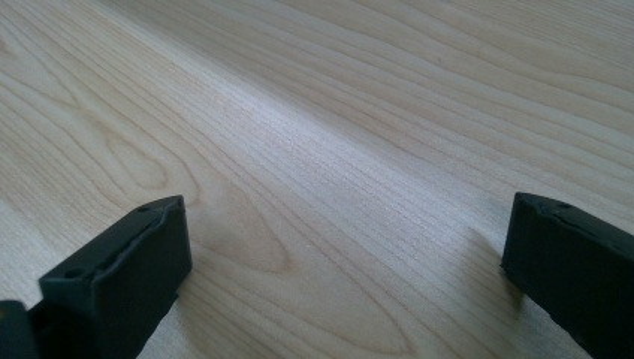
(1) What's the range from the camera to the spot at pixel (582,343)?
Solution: I'd say 6.4 centimetres.
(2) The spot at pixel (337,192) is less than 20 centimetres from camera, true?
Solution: Yes
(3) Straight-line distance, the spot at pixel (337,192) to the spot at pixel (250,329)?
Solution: I get 4.9 centimetres.
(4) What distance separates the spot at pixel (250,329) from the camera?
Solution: The depth is 9.0 centimetres.
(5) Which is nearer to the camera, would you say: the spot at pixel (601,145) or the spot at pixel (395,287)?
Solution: The spot at pixel (395,287), I think.
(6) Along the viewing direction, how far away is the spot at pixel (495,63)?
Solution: Maybe 13.4 centimetres.
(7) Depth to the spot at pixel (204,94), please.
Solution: It's 12.8 centimetres away.
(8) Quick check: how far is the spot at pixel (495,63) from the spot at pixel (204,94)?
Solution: roughly 12.0 centimetres
